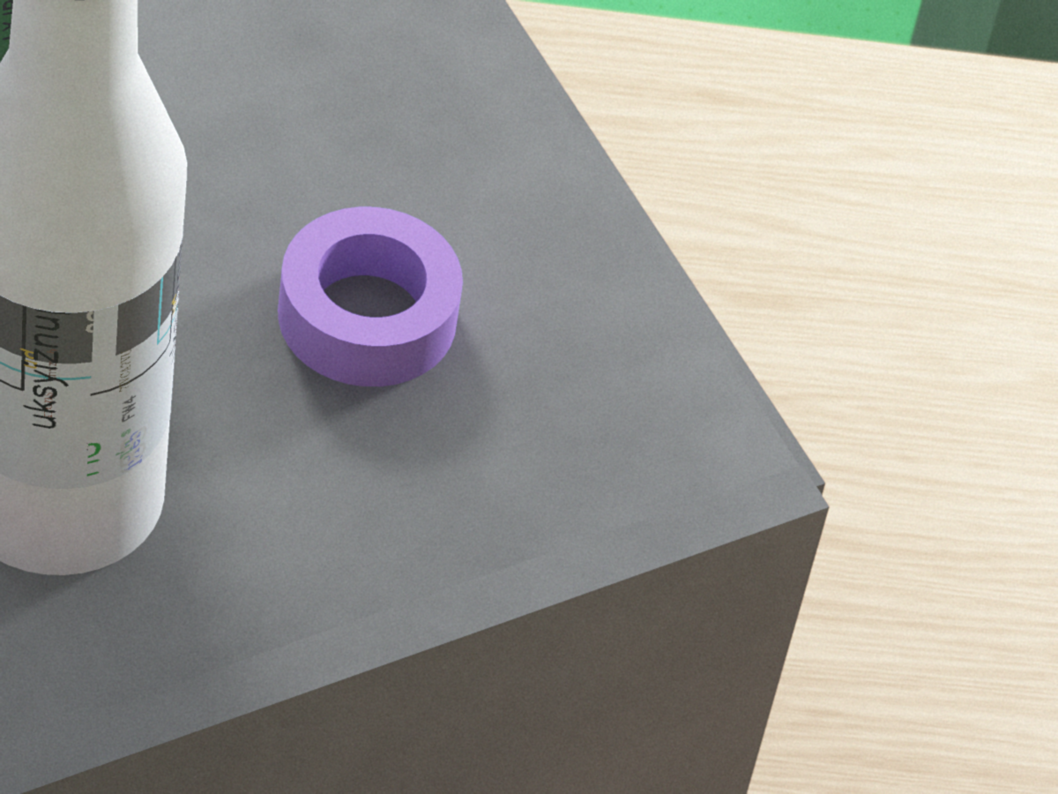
Query: Tell me the distance from the viewpoint to pixel (175, 89). No need to be exact.
Result: roughly 1224 mm
Query: I'd like the distance from the camera to pixel (324, 274). No need to be exact.
Result: roughly 1175 mm
Query: Looking at this photo, what's the depth of pixel (453, 424)? No need to be exact.
Result: roughly 1156 mm
Query: How far is pixel (763, 752) from me, looking through this camera? No need to be exact.
Result: roughly 1418 mm
